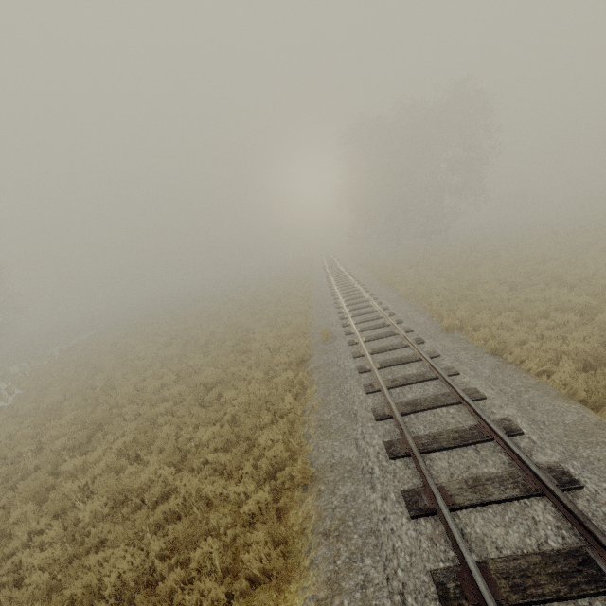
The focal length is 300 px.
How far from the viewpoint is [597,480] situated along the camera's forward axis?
4.46 m

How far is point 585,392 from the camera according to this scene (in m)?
6.59

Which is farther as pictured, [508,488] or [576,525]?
[508,488]

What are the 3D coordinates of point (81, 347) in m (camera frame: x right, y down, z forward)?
(-19.87, 4.04, 27.23)

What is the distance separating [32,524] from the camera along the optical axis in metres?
6.85

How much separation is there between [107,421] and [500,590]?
12.4 m

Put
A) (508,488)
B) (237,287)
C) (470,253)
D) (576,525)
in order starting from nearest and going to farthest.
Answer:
(576,525)
(508,488)
(470,253)
(237,287)

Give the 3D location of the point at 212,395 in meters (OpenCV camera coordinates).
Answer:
(-3.26, 3.33, 10.91)

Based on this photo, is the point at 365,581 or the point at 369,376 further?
the point at 369,376

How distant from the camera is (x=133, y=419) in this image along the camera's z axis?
11.2m

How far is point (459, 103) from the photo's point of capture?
33.0 metres

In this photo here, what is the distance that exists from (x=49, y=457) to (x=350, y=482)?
31.4ft

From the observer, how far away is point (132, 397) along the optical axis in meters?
12.7

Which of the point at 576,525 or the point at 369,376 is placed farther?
the point at 369,376

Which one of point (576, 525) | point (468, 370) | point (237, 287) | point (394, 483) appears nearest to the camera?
point (576, 525)

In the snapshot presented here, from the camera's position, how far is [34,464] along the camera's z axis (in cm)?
973

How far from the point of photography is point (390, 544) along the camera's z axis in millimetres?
4332

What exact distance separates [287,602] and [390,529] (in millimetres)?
1827

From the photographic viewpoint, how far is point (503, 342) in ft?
34.4

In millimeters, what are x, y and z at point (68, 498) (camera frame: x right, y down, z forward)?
(-5885, 4910, 7609)
